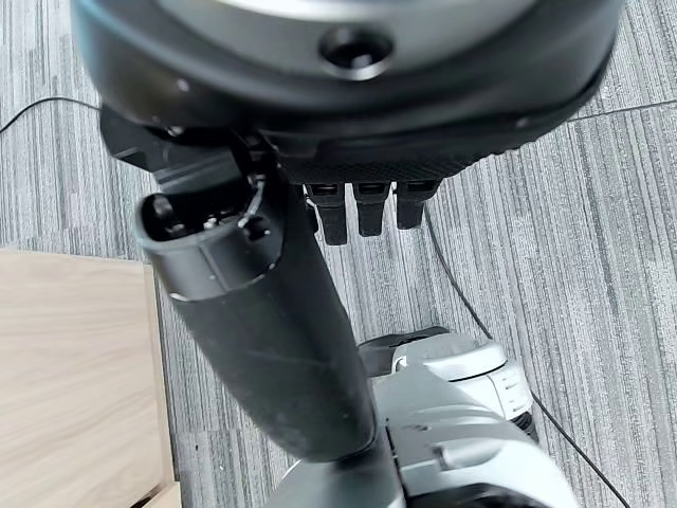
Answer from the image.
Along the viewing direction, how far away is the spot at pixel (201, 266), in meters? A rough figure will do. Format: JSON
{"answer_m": 0.06}
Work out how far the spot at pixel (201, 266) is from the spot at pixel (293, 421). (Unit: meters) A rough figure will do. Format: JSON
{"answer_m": 0.05}
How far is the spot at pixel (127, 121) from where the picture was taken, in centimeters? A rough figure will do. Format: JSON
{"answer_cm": 6}
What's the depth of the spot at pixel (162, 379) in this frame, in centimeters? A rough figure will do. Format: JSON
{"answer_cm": 52}
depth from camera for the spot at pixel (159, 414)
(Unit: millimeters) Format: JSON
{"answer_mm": 505}
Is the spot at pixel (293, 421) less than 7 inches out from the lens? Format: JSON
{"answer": true}
